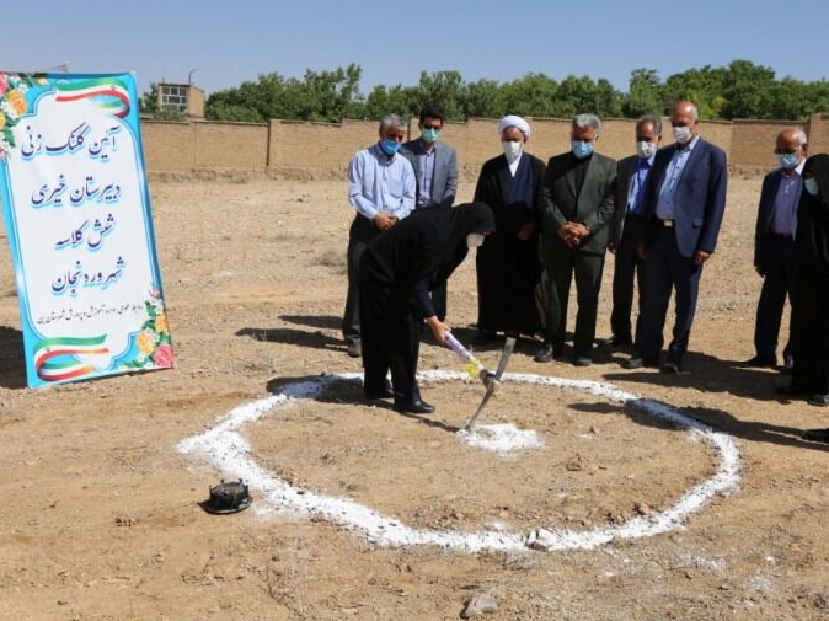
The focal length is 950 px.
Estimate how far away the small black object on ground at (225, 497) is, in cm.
488.3
